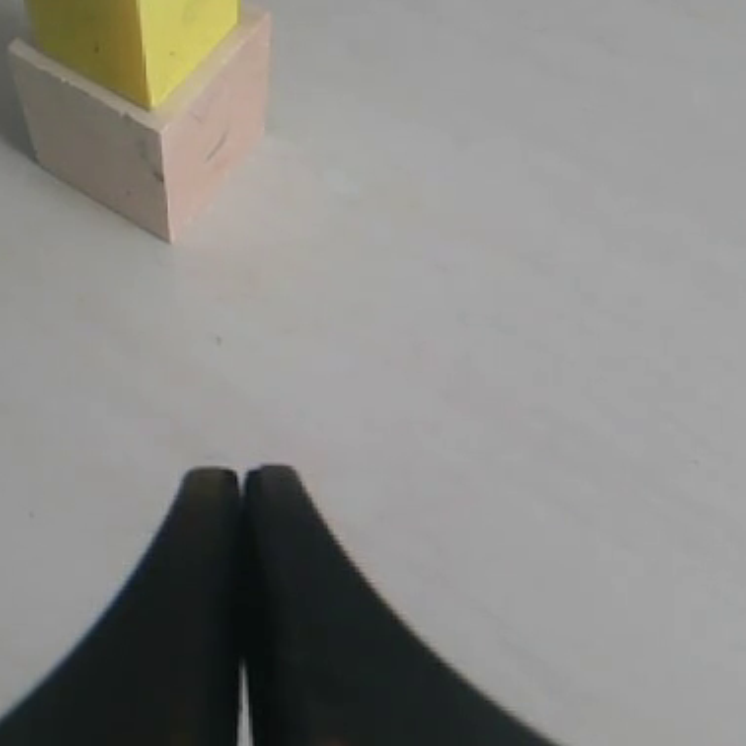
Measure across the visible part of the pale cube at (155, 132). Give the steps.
Physical size ≈ 10.8 cm
Opposite edges: (35, 149), (265, 117)
Size in the image = √((265 - 35)² + (149 - 117)²) = 232 px
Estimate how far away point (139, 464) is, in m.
0.390
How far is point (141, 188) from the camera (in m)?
0.419
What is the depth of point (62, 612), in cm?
36.0
